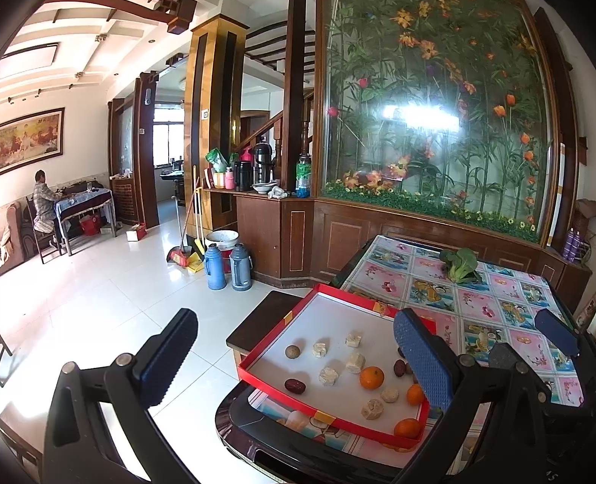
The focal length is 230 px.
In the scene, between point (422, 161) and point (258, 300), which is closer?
point (422, 161)

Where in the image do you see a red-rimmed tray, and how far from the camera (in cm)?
[259, 368], 30.1 cm

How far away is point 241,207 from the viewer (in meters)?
1.773

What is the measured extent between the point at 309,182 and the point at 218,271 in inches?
37.95

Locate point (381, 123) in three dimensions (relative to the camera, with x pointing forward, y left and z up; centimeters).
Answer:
(133.7, -55.4, 78.7)

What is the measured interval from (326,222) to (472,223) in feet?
3.452

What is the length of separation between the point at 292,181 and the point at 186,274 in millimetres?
1264

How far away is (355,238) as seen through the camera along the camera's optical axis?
1.593 m

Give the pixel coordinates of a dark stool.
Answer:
(259,317)

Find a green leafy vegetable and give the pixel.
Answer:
(460, 265)

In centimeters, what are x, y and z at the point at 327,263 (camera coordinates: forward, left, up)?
(176.3, -22.7, -16.3)

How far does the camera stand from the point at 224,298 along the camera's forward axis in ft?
5.523

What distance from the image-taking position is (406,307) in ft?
1.551

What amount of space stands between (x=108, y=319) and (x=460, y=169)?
2.699 m

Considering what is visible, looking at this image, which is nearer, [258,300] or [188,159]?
[258,300]

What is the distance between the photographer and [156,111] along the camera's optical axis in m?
3.858

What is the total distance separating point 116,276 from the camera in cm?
177.3

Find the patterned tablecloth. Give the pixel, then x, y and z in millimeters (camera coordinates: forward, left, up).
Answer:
[486, 298], at (476, -529, -156)

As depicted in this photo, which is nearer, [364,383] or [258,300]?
[364,383]

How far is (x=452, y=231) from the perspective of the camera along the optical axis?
1.252 metres

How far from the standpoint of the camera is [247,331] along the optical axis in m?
0.738

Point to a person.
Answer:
(42, 200)
